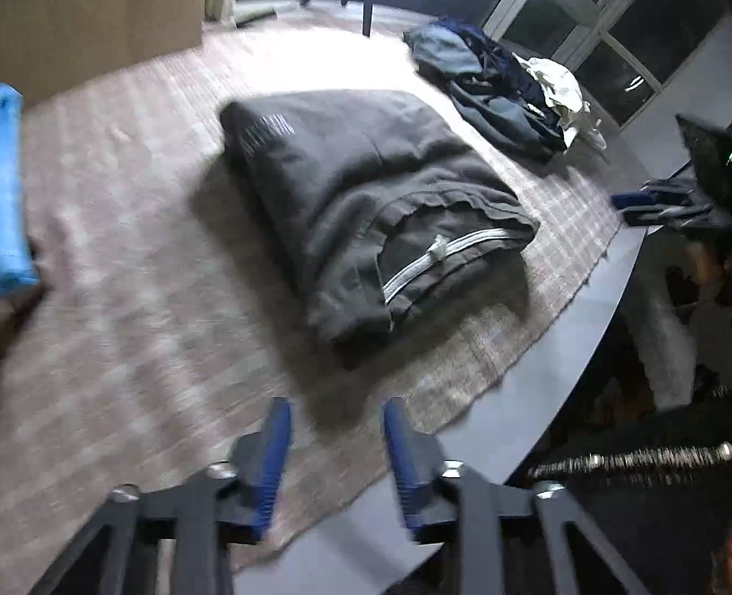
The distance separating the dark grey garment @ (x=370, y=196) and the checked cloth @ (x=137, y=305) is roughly 18cm.
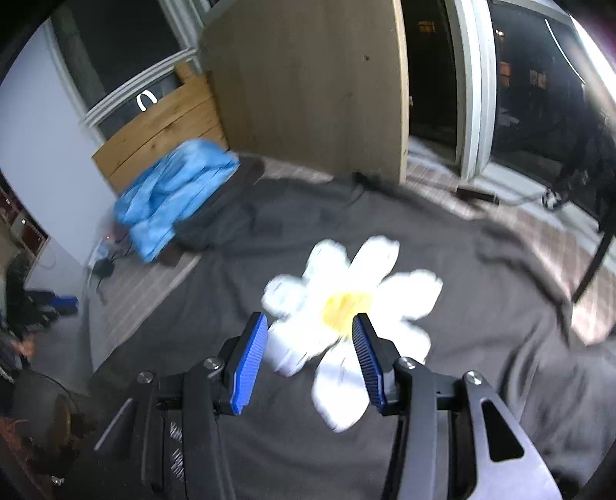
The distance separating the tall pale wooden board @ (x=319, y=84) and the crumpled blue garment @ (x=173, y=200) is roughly 31cm.
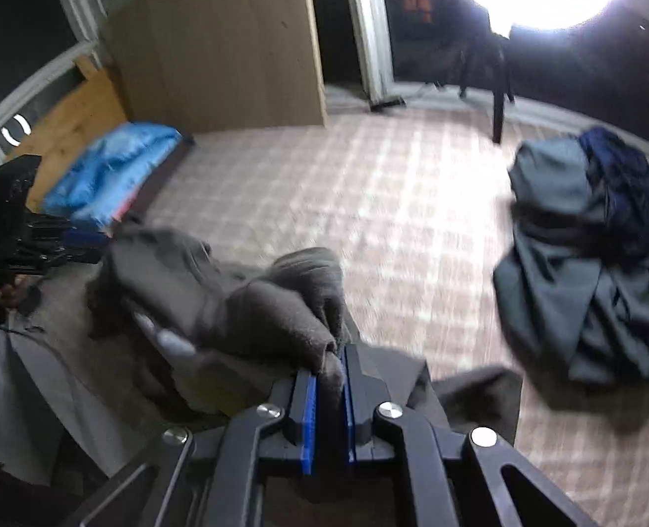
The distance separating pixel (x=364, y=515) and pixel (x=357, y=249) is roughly 23cm.
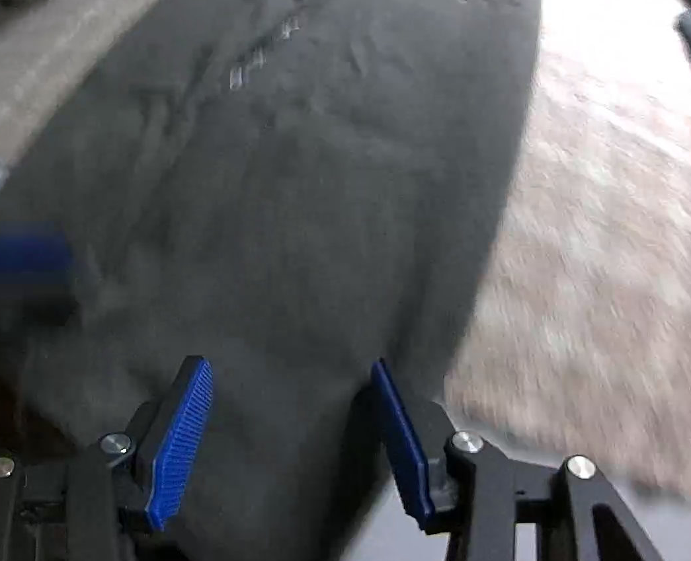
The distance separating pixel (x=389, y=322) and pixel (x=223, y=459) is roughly 7cm.
